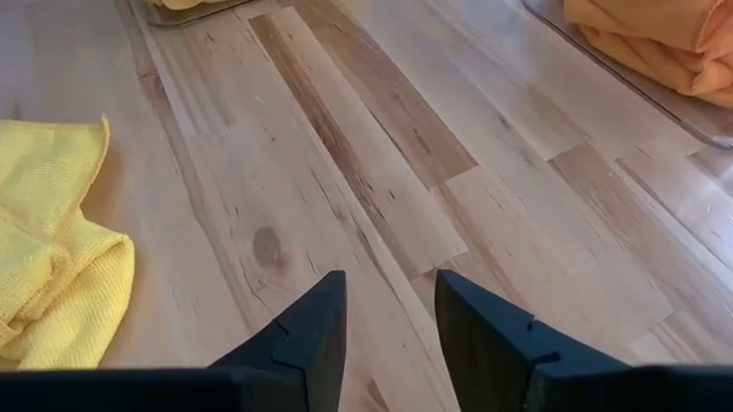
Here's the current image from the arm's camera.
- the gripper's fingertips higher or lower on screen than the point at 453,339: Higher.
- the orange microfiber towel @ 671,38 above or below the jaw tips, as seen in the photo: Above.
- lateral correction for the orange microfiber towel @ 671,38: Right.
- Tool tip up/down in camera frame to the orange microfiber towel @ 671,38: Up.
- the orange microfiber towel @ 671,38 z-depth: 28 cm.
